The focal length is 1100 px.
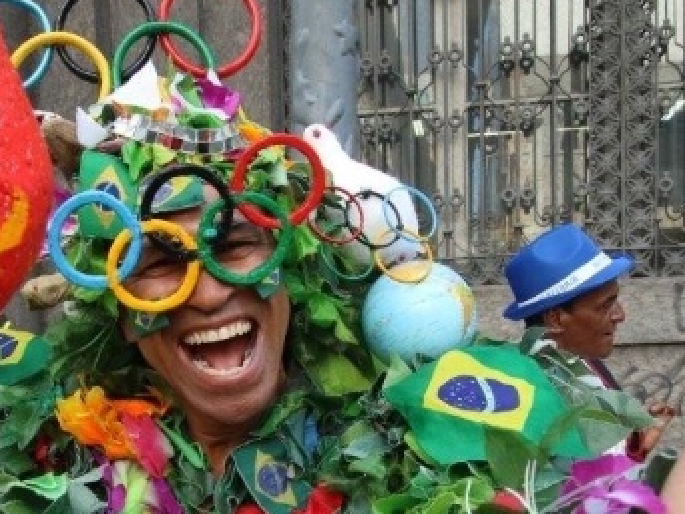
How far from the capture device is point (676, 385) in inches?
189

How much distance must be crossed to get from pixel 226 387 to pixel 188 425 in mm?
172

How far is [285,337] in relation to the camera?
6.26 feet

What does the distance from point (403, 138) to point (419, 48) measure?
416 millimetres

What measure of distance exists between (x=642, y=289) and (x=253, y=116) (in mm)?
1933

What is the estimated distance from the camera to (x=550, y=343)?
6.37ft

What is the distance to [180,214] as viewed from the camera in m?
1.75

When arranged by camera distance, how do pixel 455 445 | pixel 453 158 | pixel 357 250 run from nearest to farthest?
pixel 455 445, pixel 357 250, pixel 453 158

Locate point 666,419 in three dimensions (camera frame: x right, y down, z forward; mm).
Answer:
(1018, 518, 3555)

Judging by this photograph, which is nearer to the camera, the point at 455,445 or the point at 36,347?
the point at 455,445

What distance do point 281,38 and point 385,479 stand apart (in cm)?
386

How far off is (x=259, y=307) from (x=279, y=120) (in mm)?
3646

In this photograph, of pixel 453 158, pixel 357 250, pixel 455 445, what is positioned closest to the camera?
pixel 455 445

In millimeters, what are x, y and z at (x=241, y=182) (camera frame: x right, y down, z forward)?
(-162, -118, 1753)

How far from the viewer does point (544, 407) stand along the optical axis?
1.71 meters

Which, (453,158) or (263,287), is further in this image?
(453,158)

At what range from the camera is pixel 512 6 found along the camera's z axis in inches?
200

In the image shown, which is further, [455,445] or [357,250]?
[357,250]

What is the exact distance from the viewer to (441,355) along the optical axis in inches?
72.2

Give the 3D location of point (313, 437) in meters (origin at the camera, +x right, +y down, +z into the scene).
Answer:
(-0.05, 0.30, 1.83)

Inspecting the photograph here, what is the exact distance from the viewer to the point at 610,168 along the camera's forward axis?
16.3 ft

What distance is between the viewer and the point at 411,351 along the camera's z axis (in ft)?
6.06

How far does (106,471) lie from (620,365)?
350 centimetres
